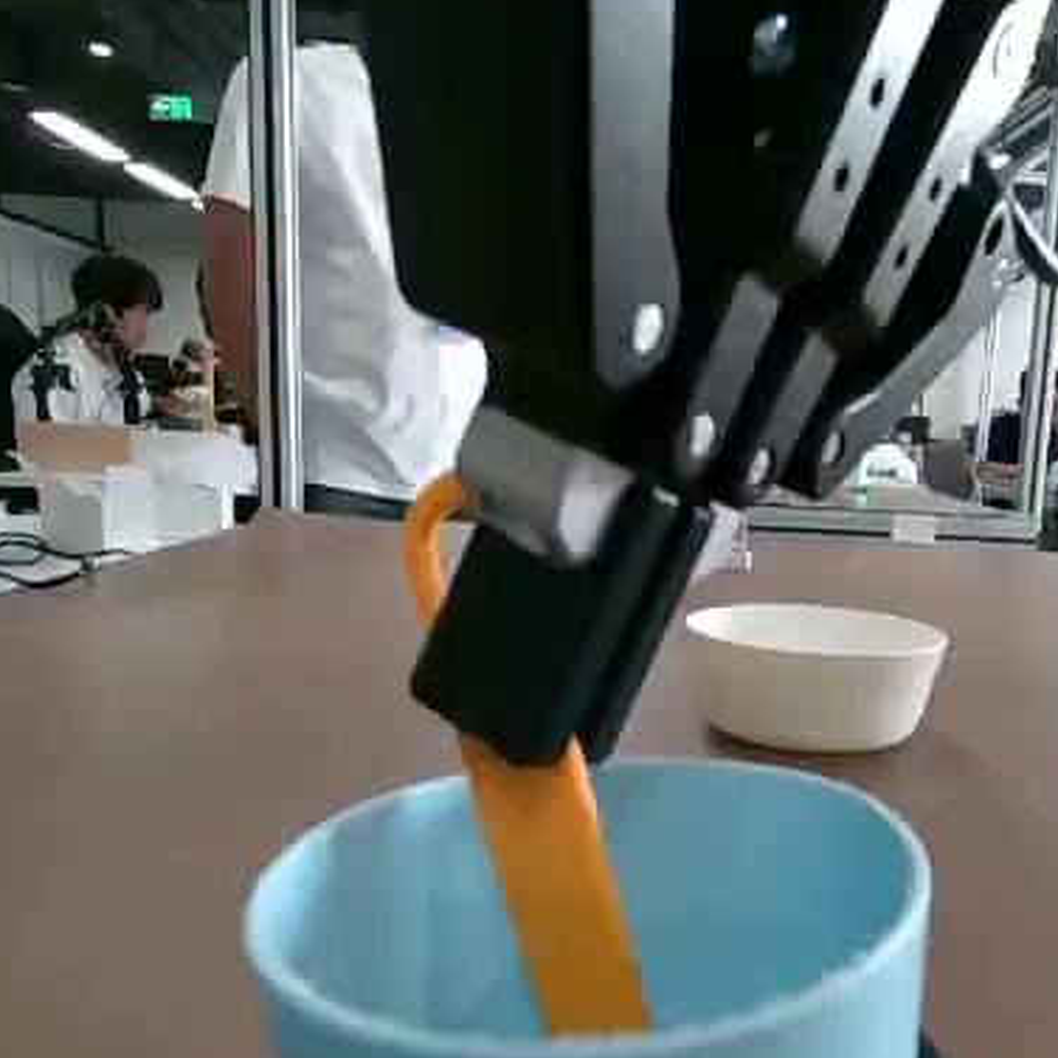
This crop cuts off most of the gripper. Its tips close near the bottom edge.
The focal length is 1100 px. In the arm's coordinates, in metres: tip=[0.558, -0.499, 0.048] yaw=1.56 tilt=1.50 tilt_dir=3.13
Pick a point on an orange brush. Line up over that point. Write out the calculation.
Orange brush: at (550, 879)
Where the gripper would land: (633, 1011)
Offset right in the image ≈ -0.011 m
Offset up in the image ≈ -0.013 m, after correcting for the viewing angle (in raw pixels, the point is above the landing spot)
Image right, in the arm's axes = (cos(yaw), sin(yaw)) = (cos(1.56), sin(1.56)) = (0.011, 1.000)
Image up, in the arm's axes = (-sin(yaw), cos(yaw)) = (-1.000, 0.011)
Move = offset right · image right + offset up · image up = -0.011 · (0.011, 1.000) + (-0.013) · (-1.000, 0.011) = (0.013, -0.011) m
Goal = tip + move = (0.558, -0.499) + (0.013, -0.011) = (0.571, -0.510) m
Distance to move = √(0.013² + (-0.011)²) = 0.017 m
Lined up to begin with (within 0.02 m)? 0.017 < 0.02, so yes
